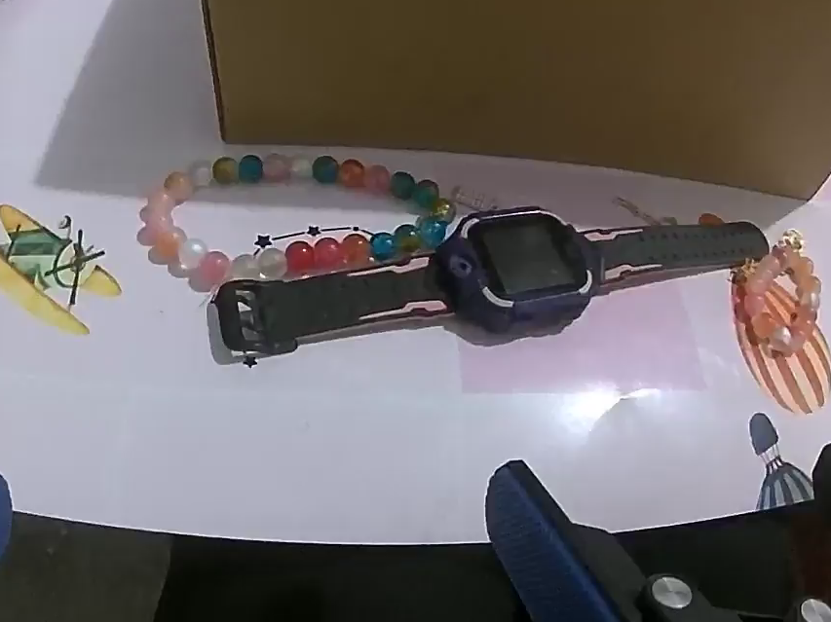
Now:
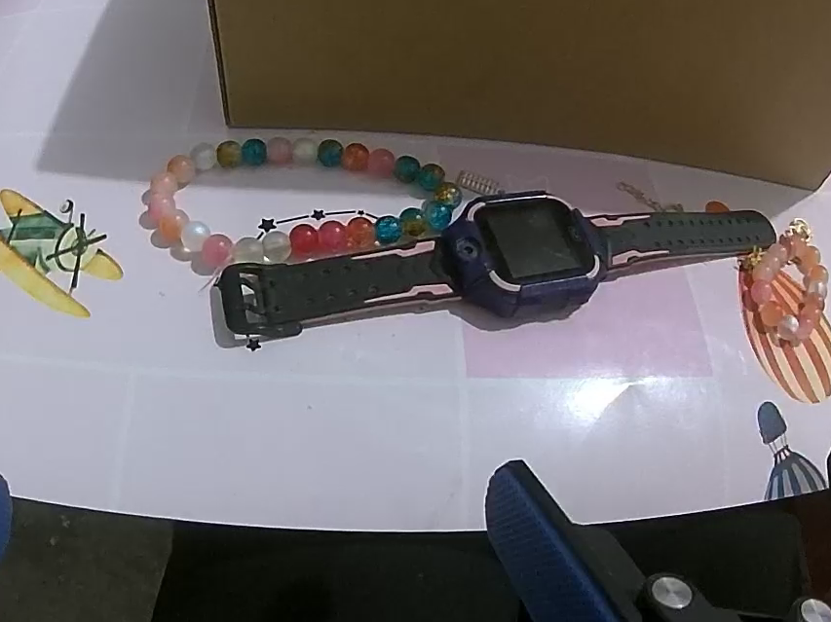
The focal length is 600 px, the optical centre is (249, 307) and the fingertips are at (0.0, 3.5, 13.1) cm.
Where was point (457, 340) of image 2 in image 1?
[452, 355]
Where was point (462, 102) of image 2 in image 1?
[457, 117]
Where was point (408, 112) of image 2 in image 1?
[403, 129]
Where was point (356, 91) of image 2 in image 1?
[350, 108]
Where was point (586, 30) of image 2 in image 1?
[581, 44]
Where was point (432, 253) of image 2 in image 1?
[426, 269]
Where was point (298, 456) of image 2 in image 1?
[293, 473]
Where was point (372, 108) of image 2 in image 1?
[367, 125]
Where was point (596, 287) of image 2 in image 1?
[589, 302]
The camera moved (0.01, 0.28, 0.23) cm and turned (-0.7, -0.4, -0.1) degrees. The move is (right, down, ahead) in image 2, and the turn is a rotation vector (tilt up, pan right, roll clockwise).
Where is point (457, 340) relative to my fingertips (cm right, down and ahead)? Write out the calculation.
In image 1: (452, 355)
Lens distortion: small
Without the rotation = (452, 355) rotated by (0.7, 0.4, 0.1) degrees = (456, 348)
Parallax in y = 348 - 340 = 8 px, too small to triangulate
Depth ~ 17.7 cm
Right of the camera ~ 6.4 cm
Down from the camera ~ 1.0 cm
Offset = (right, down, depth) - fingertips = (6.4, 1.0, 17.7) - (0.0, 3.5, 13.1) = (6.4, -2.5, 4.6) cm
Between the fingers? no
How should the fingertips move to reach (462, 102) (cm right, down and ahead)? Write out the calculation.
In image 1: (457, 117)
Lens distortion: too large to triangulate
Depth ~ 20.2 cm
Right of the camera ~ 7.8 cm
Down from the camera ~ -7.5 cm
Offset = (right, down, depth) - fingertips = (7.8, -7.5, 20.2) - (0.0, 3.5, 13.1) = (7.8, -11.0, 7.1) cm
Between the fingers? no
